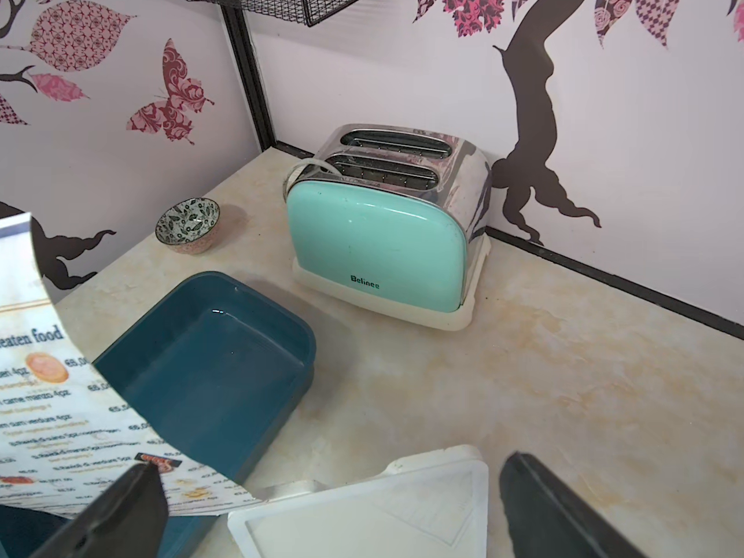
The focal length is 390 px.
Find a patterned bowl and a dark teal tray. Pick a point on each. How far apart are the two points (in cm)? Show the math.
Patterned bowl: at (194, 239), depth ≈ 72.8 cm
Dark teal tray: at (210, 366), depth ≈ 55.3 cm
Gap across the image ≈ 19.8 cm
Depth gap = 72.8 - 55.3 = 17.5 cm
Total distance = √(gap across the image² + depth gap²) = √(19.8² + 17.5²) = 26.4 cm
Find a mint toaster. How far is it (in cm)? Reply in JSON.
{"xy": [387, 200], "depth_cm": 44.9}
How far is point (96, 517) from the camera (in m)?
0.074
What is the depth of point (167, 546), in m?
0.417
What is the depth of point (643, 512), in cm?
38.1
